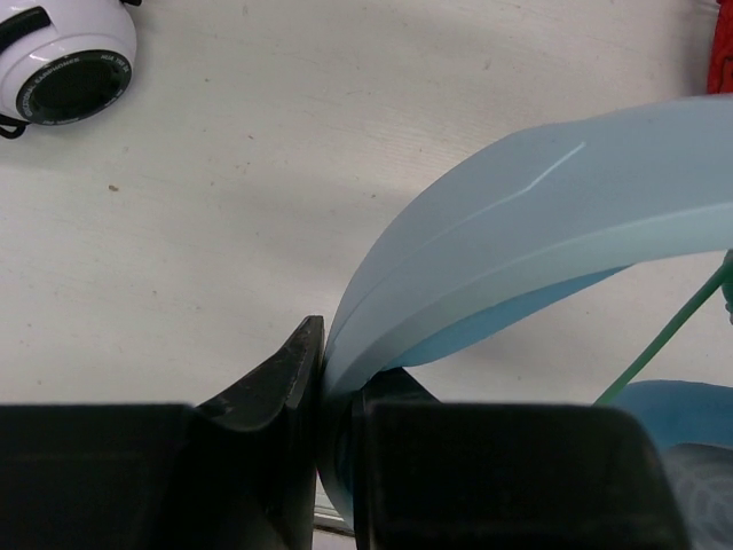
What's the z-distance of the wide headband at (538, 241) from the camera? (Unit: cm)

It's 6.7 cm away.

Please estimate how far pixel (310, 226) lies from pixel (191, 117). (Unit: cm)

My estimate is 11.2 cm.

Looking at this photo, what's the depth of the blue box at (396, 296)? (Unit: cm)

I don't see a blue box.

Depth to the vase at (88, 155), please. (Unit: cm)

The camera can't see the vase from here.

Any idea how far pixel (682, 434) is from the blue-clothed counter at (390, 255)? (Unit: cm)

I can't tell, because I don't see any blue-clothed counter.

